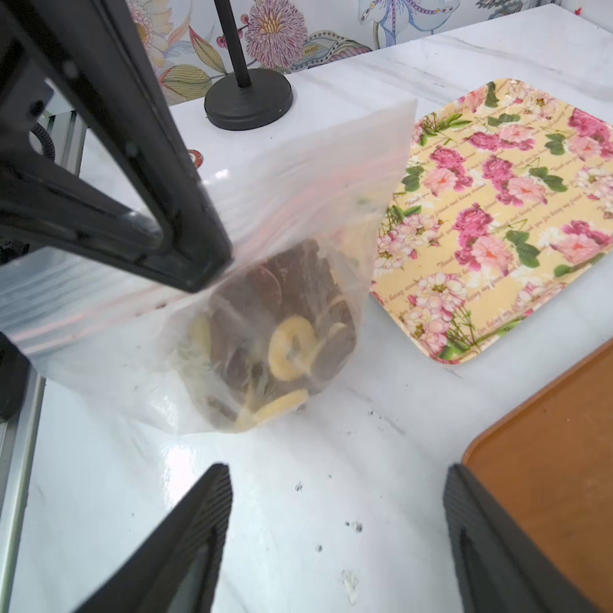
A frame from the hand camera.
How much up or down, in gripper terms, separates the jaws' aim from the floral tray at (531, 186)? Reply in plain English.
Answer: For the arm to point straight at the floral tray, its up/down shift in the gripper's own frame is 3.0 cm up.
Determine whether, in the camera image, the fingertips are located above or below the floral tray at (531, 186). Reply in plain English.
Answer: In the camera image, the fingertips are below the floral tray at (531, 186).
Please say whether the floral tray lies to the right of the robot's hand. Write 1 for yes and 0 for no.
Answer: 1
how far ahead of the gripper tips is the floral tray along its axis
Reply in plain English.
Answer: The approach depth from the fingertips to the floral tray is about 25.9 cm.
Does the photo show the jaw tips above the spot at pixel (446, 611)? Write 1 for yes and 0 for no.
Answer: 1.
